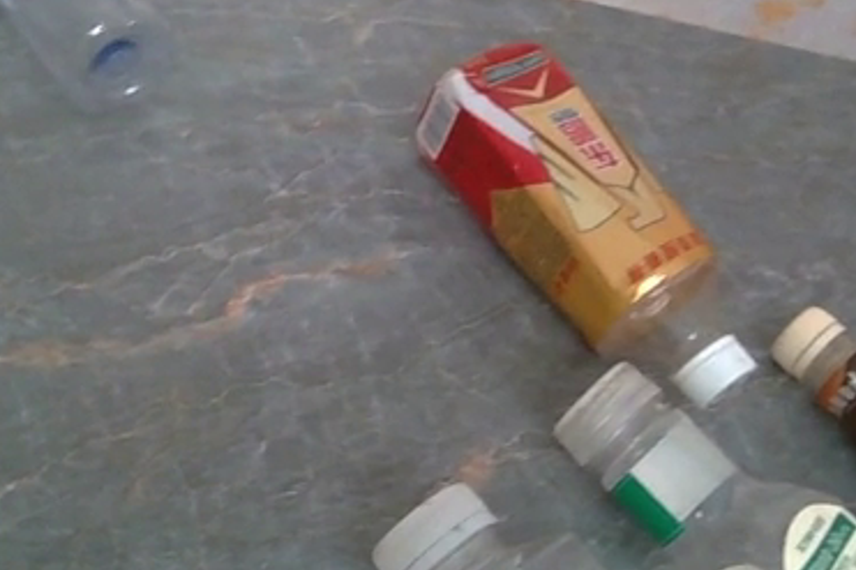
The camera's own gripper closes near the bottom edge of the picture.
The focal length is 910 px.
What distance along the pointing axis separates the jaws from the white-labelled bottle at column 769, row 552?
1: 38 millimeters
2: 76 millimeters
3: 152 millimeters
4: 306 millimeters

3

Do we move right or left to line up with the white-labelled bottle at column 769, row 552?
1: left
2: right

2

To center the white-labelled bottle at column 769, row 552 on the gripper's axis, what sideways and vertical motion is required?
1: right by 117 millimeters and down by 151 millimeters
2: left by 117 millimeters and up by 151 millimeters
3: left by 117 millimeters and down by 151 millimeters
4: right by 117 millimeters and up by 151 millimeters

1

